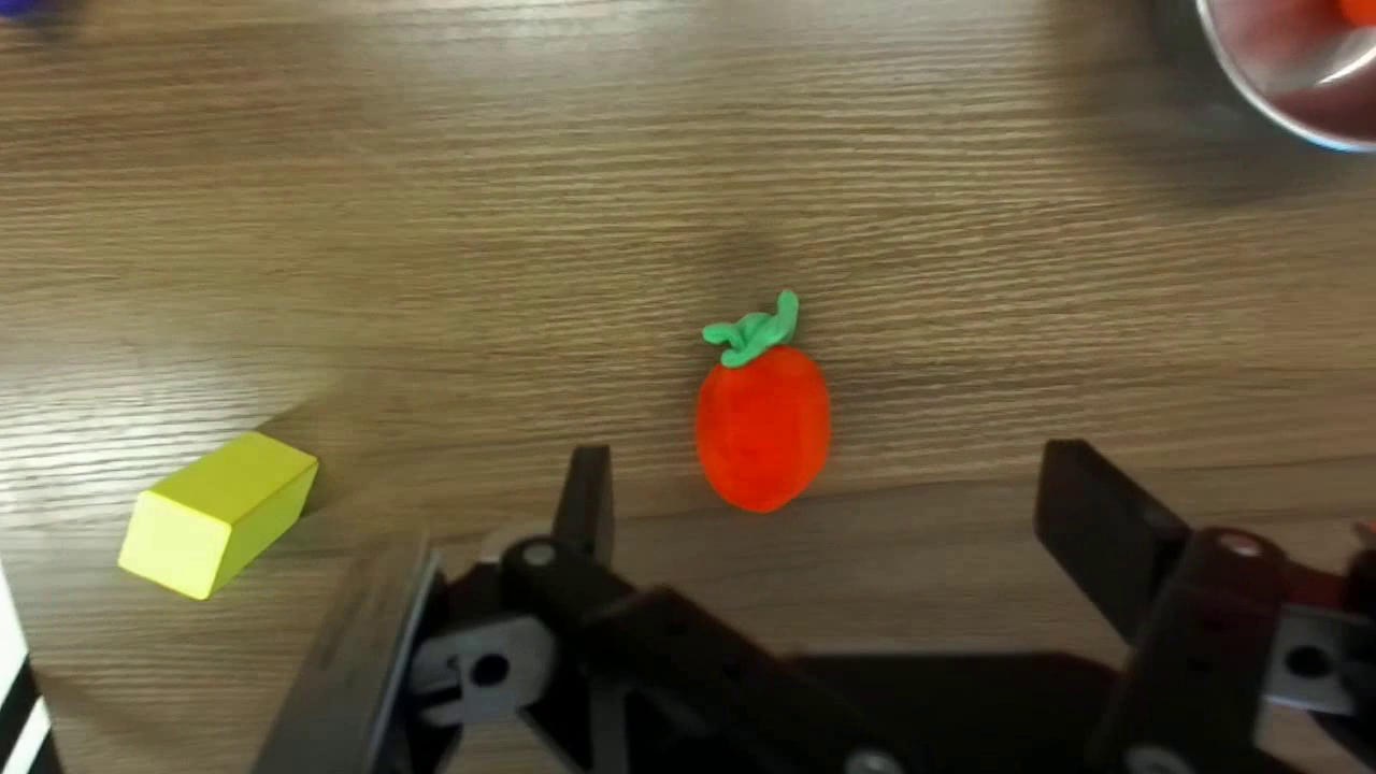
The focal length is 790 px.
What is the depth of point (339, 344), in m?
0.298
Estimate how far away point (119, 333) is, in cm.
30.2
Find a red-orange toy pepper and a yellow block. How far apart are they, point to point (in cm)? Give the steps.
Red-orange toy pepper: pixel (761, 396), depth ≈ 24.8 cm
Yellow block: pixel (212, 514), depth ≈ 26.9 cm
Gap in the image plane ≈ 19.0 cm
Depth gap = 26.9 - 24.8 = 2.1 cm
Total distance = √(gap in the image plane² + depth gap²) = √(19.0² + 2.1²) = 19.1 cm
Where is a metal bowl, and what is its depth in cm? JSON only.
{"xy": [1277, 49], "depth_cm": 24.7}
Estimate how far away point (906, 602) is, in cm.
31.4
